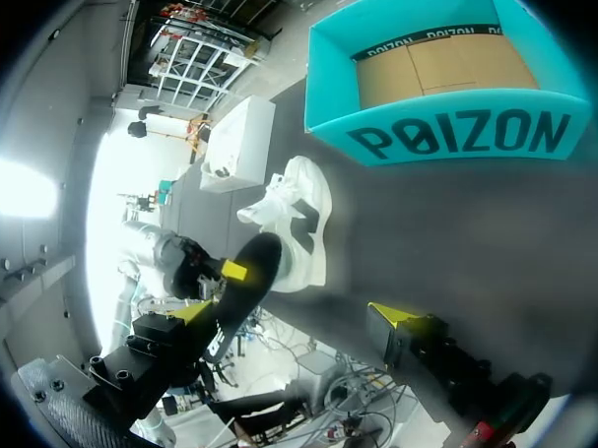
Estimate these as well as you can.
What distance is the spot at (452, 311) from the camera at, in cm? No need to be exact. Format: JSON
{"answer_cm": 23}
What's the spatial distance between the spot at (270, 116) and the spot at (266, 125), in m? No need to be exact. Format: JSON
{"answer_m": 0.04}
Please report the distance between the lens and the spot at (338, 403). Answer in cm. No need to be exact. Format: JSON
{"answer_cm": 82}
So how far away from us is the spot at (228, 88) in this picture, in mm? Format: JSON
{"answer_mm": 3611}
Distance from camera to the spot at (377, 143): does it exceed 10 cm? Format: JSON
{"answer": true}
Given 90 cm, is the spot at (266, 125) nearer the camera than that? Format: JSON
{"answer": true}
